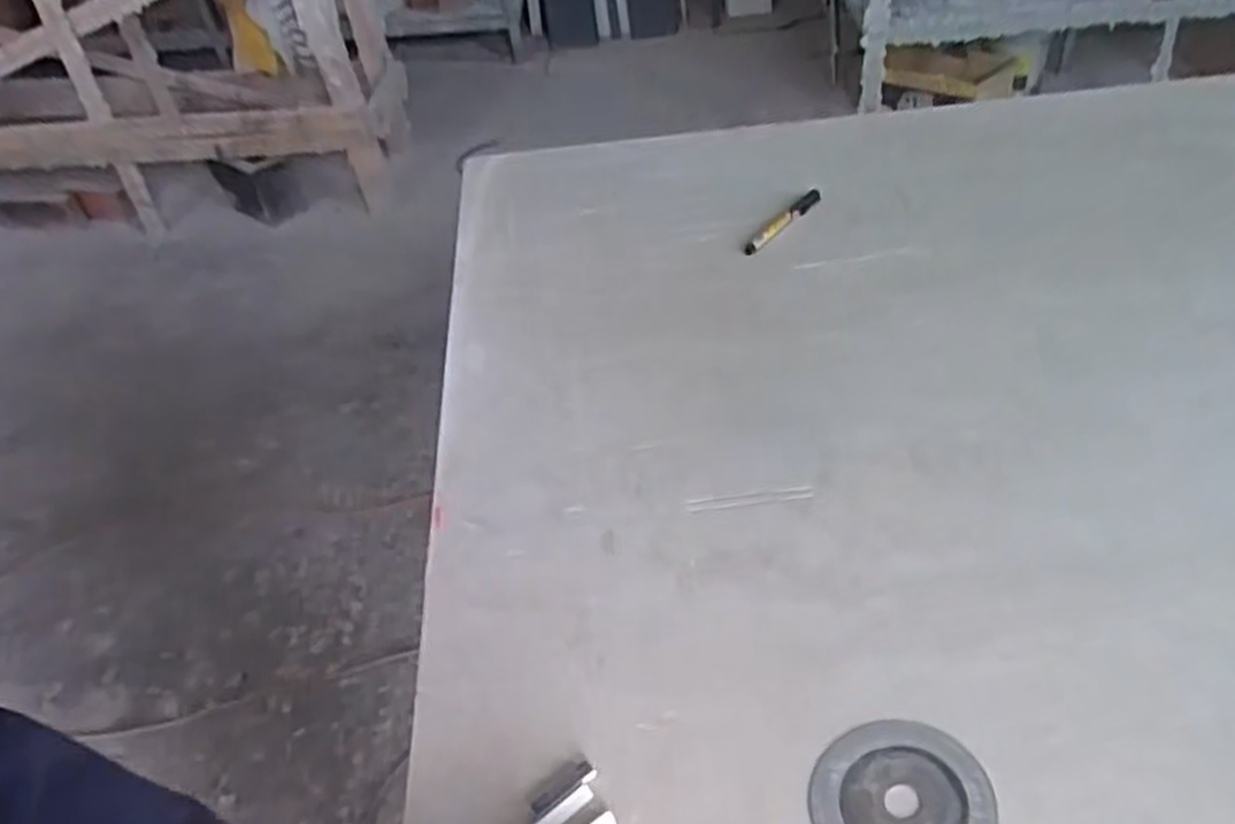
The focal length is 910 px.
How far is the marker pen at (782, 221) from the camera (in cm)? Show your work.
Edge pixels: (743, 252), (820, 191)
True span across the line of sight ≈ 9.5 cm
Span in pixels = sqrt((820 - 743)^2 + (252 - 191)^2) = 98 px
Distance = focal length * true span / span in pixels = 910 * 9.5 / 98 = 88.2 cm
